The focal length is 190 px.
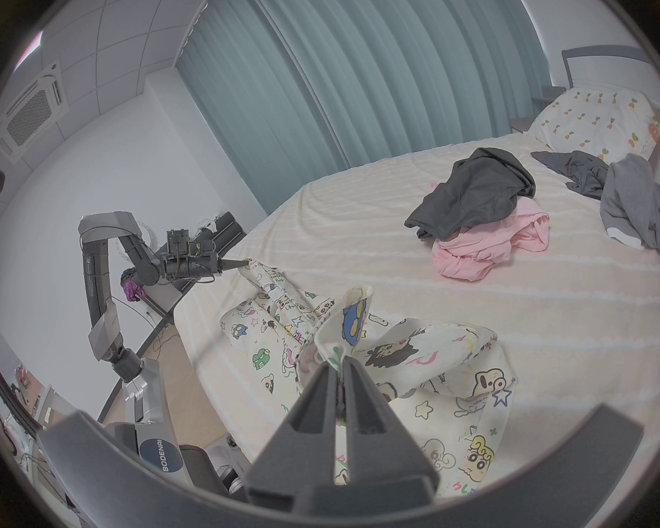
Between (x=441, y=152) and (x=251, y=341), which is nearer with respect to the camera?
(x=251, y=341)

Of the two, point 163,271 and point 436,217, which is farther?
point 163,271

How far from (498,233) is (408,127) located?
4.314ft

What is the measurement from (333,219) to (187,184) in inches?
94.88

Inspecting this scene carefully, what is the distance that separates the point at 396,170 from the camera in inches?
33.16

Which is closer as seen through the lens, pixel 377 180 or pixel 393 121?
pixel 377 180

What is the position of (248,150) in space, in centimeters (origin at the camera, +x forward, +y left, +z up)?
(198.1, 100.0, 137.9)

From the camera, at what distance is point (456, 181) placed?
29.9cm

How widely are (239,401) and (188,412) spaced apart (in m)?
1.164

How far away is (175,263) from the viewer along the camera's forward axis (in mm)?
358

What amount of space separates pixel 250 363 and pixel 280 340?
0.283ft

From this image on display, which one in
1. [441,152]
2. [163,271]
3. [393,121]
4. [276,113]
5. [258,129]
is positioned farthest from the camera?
[258,129]

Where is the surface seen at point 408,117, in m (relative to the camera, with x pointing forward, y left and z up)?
(1.057, -0.546, 1.037)

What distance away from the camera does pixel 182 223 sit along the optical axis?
2.053 meters

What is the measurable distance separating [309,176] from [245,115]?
40.59 inches

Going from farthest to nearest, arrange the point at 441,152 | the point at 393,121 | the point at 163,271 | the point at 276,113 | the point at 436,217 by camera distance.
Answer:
1. the point at 276,113
2. the point at 393,121
3. the point at 441,152
4. the point at 163,271
5. the point at 436,217

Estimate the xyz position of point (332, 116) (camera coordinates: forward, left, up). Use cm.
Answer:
(130.9, -1.7, 121.0)

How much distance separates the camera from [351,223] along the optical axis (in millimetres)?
619

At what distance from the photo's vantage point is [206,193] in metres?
2.178

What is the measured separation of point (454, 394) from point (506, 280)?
19.6 cm

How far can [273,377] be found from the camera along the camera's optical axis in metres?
0.291

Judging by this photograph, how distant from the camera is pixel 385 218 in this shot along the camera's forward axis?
54.1 cm

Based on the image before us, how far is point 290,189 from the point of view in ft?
7.009
